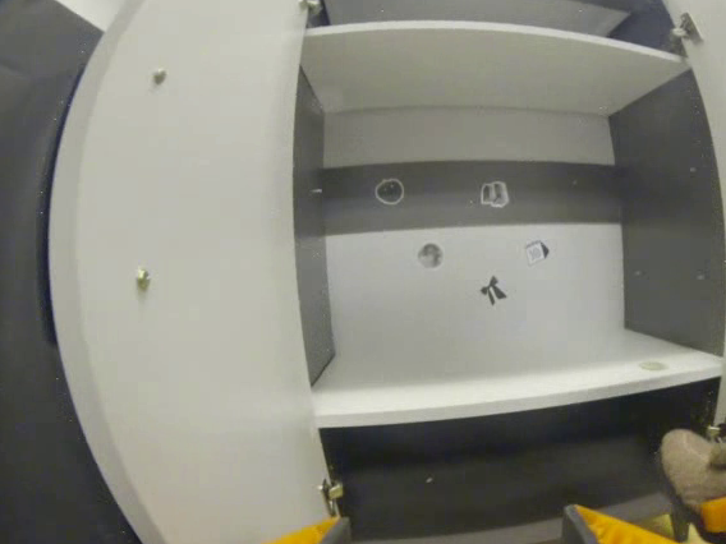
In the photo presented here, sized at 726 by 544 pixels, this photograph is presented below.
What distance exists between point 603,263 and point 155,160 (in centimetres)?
64.8

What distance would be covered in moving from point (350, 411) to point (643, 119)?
619mm

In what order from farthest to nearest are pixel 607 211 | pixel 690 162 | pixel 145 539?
pixel 607 211, pixel 690 162, pixel 145 539

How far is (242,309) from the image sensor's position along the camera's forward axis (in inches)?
9.63

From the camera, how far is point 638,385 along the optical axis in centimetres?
33.3

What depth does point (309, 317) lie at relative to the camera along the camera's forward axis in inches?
19.20

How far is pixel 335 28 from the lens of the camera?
39.4 centimetres

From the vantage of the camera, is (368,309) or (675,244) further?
(368,309)

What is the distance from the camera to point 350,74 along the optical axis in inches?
19.53

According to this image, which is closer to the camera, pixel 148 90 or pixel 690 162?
pixel 148 90

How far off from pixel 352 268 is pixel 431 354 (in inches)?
7.58

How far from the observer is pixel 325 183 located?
2.019ft

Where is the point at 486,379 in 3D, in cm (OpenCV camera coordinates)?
(13.5, 13.6, 42.3)

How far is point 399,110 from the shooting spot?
0.609m

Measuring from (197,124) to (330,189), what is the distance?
434 mm

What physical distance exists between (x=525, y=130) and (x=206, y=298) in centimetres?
58.9

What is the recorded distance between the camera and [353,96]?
56.2 cm

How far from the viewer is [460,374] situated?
1.513 feet

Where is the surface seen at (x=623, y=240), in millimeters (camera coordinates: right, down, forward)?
(423, -71, 575)

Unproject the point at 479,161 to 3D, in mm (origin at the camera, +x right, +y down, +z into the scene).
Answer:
(175, -200, 600)

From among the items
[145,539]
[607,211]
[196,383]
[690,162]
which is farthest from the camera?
[607,211]

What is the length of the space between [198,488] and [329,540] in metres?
0.074

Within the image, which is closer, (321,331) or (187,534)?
(187,534)
